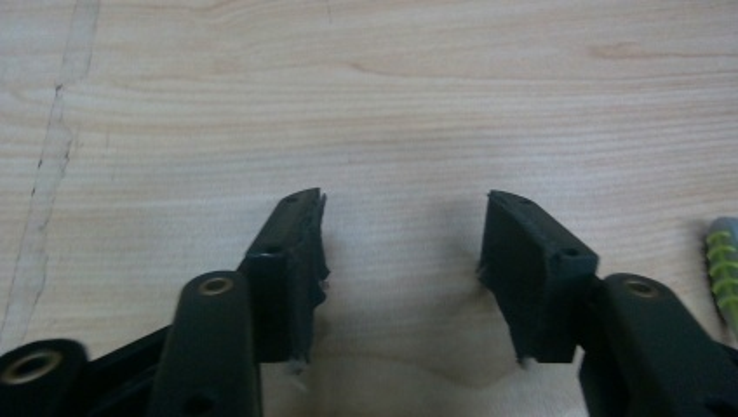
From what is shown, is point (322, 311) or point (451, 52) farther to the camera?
point (451, 52)

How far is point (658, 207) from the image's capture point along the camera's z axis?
0.389ft

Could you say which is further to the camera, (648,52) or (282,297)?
(648,52)

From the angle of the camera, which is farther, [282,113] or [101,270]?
[282,113]

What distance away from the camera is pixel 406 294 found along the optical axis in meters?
0.106

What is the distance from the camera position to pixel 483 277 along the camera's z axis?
107 mm

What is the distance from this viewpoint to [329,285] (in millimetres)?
106

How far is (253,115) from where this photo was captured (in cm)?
12.9

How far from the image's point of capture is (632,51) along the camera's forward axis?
0.475 feet

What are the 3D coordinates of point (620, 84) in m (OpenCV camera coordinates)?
(0.093, -0.046, 0.138)

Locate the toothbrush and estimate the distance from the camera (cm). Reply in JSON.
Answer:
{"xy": [723, 261], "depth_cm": 10.5}

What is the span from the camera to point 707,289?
10.8 cm

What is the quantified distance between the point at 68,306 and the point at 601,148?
0.169m

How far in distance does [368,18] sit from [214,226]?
0.099m

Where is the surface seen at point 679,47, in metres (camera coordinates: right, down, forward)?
(0.121, -0.063, 0.146)

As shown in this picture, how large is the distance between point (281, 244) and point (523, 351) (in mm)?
54

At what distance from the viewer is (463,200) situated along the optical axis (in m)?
0.118
